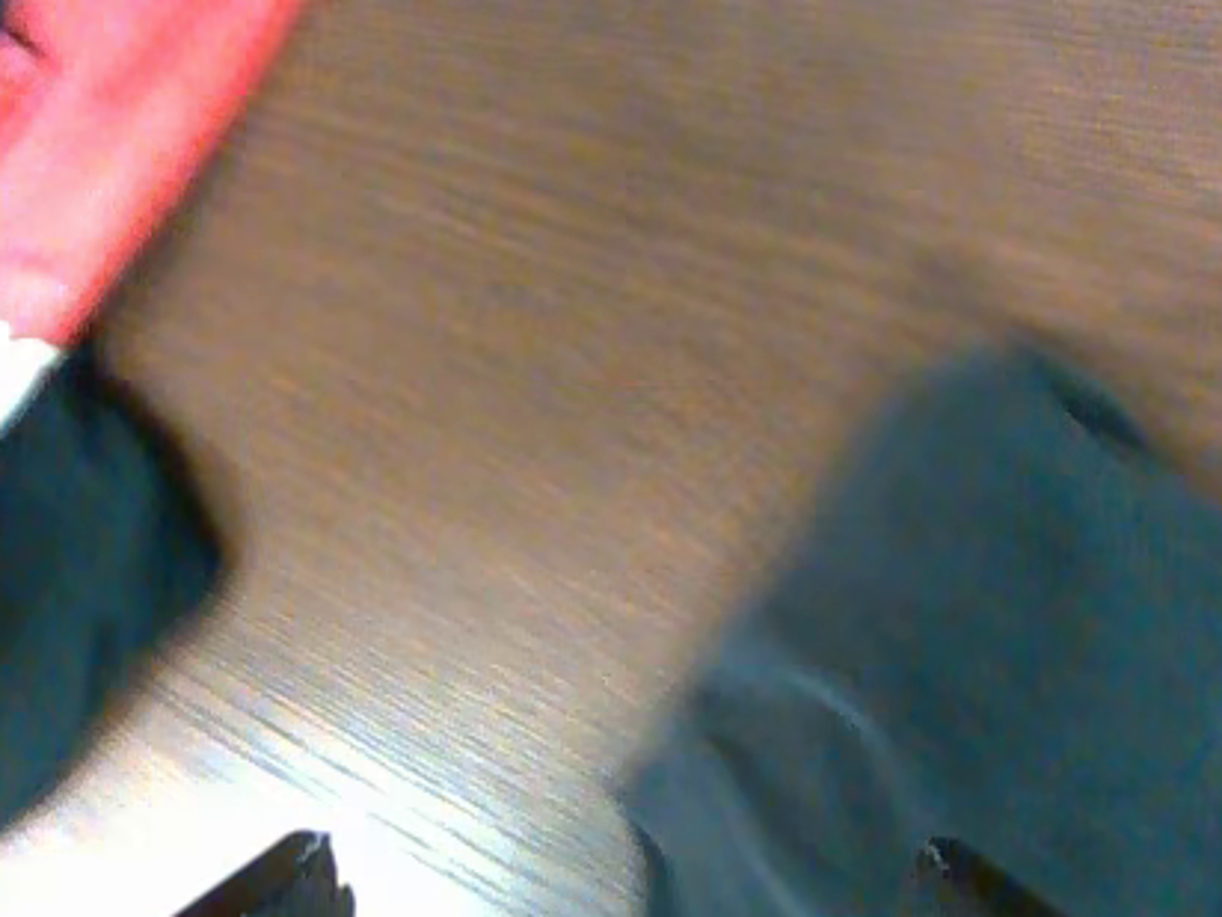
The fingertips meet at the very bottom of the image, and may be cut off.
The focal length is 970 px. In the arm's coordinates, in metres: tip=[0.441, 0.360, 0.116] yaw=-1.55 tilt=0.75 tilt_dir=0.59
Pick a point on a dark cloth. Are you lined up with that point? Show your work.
Dark cloth: pixel (1036, 672)
Spot straight below the gripper: (865, 800)
Offset right in the image ≈ 0.033 m
Offset up in the image ≈ 0.025 m
Image right, in the arm's axes = (cos(yaw), sin(yaw)) = (cos(-1.55), sin(-1.55)) = (0.021, -1.000)
Image up, in the arm's axes = (-sin(yaw), cos(yaw)) = (1.000, 0.021)
Move = offset right * image right + offset up * image up = 0.033 * (0.021, -1.000) + 0.025 * (1.000, 0.021) = (0.026, -0.032) m
Target = tip + move = (0.441, 0.360) + (0.026, -0.032) = (0.467, 0.328) m
Length of the move = sqrt(0.026^2 + (-0.032)^2) = 0.041 m
Lined up (within 0.02 m)? 0.041 >= 0.02, so no
